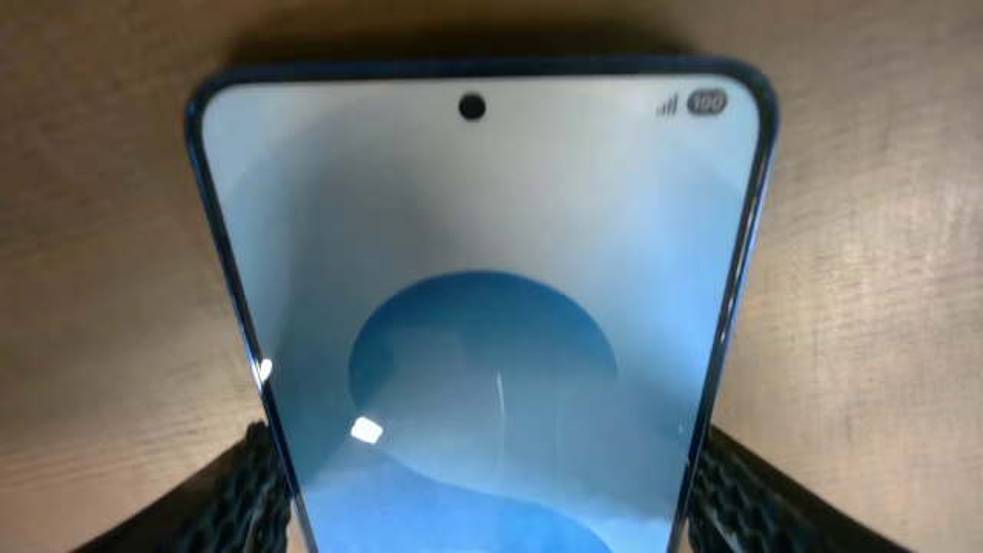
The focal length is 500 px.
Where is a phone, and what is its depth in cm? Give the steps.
Position in the image: (483, 215)
Endpoints: (236, 308), (735, 302)
Span in the image = √((735 − 236)² + (308 − 302)²) = 499 px
Physical span ≈ 7.5 cm
Depth = focal length × physical span / span in the image = 500 × 7.5 / 499 = 7.5 cm
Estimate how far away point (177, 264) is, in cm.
8.3
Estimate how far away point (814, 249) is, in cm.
8.1
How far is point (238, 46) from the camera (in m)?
0.066
